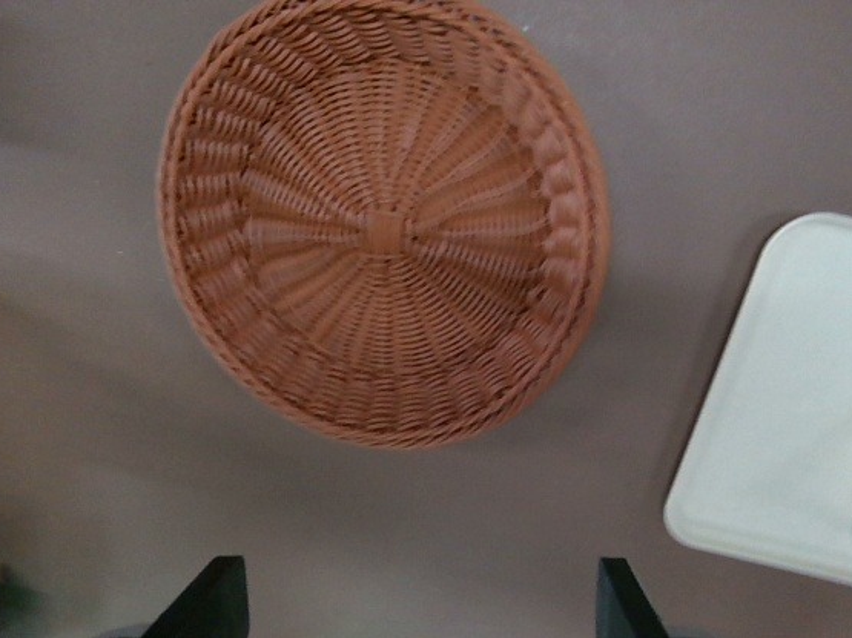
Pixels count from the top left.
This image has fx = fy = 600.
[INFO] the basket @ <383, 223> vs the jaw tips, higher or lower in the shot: higher
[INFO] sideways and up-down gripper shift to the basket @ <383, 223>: 5 cm left; 12 cm up
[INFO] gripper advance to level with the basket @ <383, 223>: 28 cm
